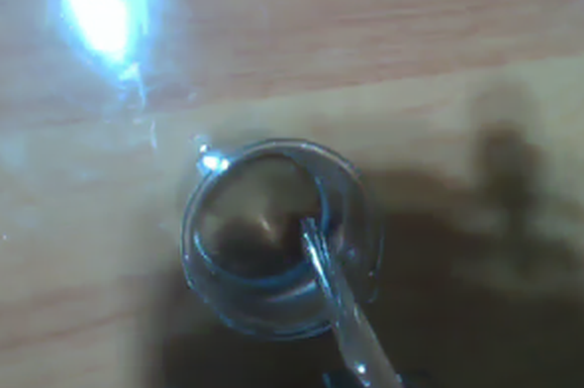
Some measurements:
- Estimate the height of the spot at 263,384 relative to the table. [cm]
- 0.0 cm.
